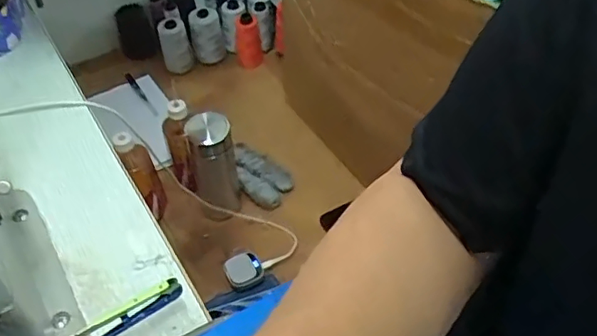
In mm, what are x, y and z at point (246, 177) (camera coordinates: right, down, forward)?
(-94, 17, 1021)

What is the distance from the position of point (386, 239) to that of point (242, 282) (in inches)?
24.32

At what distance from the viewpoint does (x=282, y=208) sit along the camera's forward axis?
3.324 ft

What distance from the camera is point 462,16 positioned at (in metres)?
0.617

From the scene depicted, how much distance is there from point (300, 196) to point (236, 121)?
201 mm

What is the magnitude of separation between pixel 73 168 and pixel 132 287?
15.4 cm

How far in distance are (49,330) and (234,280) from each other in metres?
0.487

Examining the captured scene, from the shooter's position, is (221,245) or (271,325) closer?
(271,325)

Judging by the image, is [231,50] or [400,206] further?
[231,50]

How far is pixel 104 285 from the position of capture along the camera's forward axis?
0.459 meters

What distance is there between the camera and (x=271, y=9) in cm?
114.5

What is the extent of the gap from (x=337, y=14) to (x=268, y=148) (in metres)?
0.366

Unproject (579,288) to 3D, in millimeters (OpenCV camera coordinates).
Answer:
(153, 66, 307)

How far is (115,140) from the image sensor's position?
87.4cm

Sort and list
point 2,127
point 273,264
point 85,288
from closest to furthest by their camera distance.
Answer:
point 85,288
point 2,127
point 273,264

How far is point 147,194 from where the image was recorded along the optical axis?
3.031 feet

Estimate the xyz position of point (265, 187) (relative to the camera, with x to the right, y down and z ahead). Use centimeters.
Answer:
(-6.0, 3.5, 101.6)

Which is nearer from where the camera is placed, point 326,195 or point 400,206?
point 400,206

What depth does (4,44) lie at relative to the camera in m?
0.655

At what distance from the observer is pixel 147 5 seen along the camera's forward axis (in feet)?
3.721

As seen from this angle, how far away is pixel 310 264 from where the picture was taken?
0.315 metres

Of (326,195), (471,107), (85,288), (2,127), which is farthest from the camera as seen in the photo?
(326,195)

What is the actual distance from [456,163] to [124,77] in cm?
102.1
